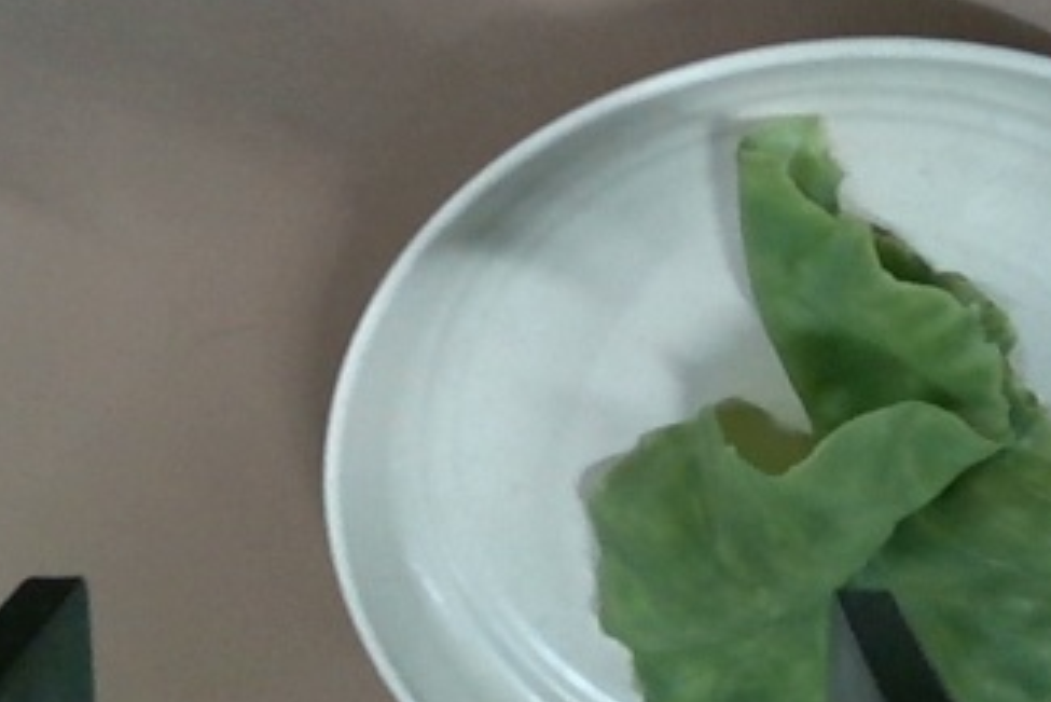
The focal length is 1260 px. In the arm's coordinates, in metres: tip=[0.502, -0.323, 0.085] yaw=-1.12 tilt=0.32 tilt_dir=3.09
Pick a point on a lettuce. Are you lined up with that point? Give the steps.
Lettuce: pixel (929, 483)
Going straight down, the gripper lands at: (559, 328)
Error right in the image: about 0.069 m
Error up in the image: about -0.014 m
Image right, in the arm's axes = (cos(yaw), sin(yaw)) = (cos(-1.12), sin(-1.12)) = (0.436, -0.900)
Image up, in the arm's axes = (-sin(yaw), cos(yaw)) = (0.900, 0.436)
Move = error right * image right + error up * image up = 0.069 * (0.436, -0.900) + (-0.014) * (0.900, 0.436) = (0.017, -0.068) m
Goal = tip + move = (0.502, -0.323) + (0.017, -0.068) = (0.519, -0.391) m
Distance to move = sqrt(0.017^2 + (-0.068)^2) = 0.070 m
Lined up (within 0.02 m)? 0.070 >= 0.02, so no
